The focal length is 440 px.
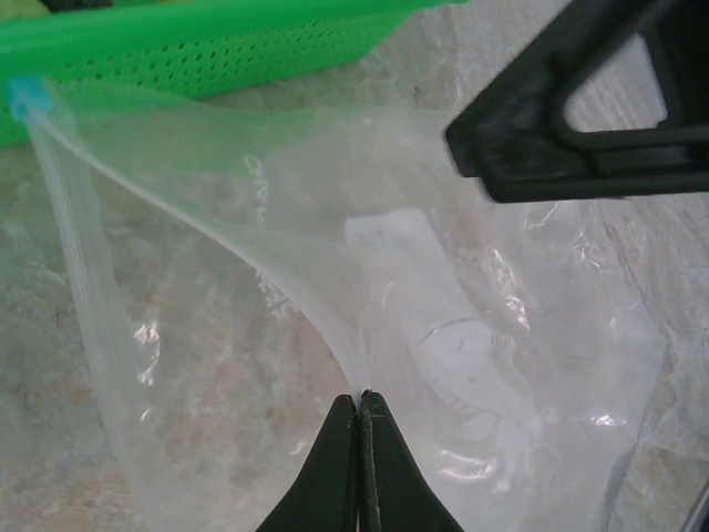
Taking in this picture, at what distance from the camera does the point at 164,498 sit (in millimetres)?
183

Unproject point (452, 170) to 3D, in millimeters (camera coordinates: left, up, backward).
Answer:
(-76, 75, -334)

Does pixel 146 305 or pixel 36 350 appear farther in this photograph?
pixel 146 305

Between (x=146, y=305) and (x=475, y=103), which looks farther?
(x=146, y=305)

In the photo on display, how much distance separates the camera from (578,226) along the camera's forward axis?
0.388 meters

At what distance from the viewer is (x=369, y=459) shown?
67 mm

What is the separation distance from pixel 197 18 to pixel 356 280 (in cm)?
15.7

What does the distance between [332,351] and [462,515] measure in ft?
0.388

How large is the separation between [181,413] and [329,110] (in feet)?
0.687

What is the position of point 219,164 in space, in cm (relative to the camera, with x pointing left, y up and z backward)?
(7.5, 5.8, -24.5)

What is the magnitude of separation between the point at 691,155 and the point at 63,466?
218 mm

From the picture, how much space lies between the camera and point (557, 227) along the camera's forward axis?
37.2cm

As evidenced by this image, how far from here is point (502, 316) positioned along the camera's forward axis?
30.7 centimetres

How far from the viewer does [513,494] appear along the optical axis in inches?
10.32

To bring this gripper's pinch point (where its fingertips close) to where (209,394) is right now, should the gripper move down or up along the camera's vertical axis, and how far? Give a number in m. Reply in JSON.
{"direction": "down", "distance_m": 0.026}

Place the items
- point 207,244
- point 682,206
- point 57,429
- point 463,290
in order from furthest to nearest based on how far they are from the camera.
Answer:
1. point 682,206
2. point 463,290
3. point 207,244
4. point 57,429

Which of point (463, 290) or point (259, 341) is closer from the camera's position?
point (259, 341)

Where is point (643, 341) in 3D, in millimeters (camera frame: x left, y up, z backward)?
(-255, -65, -379)

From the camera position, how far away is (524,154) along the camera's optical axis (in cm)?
6.5

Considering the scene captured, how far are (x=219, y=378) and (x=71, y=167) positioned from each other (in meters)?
0.124

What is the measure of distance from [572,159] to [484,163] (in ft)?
0.041

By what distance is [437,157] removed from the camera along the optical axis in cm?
33.0

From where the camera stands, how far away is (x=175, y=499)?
0.604ft

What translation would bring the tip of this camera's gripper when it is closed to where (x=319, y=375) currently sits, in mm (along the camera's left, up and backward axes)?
(19, -24, -136)

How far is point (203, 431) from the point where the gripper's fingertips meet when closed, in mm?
131

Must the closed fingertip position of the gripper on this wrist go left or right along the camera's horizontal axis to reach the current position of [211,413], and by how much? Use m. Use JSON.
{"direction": "left", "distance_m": 0.068}

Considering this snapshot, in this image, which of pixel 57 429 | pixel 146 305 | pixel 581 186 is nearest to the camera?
pixel 581 186
